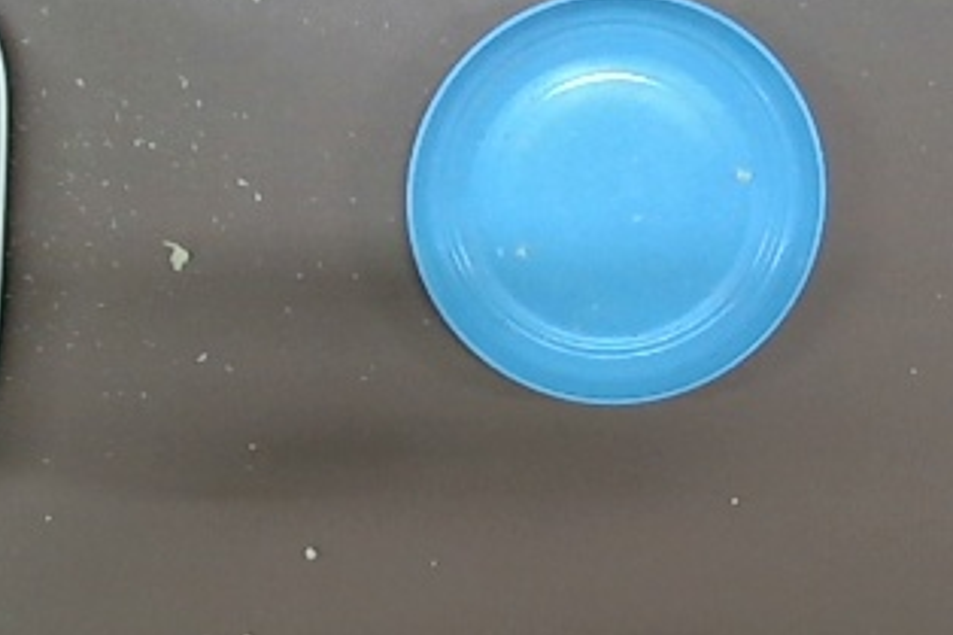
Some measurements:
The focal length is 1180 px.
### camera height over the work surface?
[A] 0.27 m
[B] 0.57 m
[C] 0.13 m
[B] 0.57 m

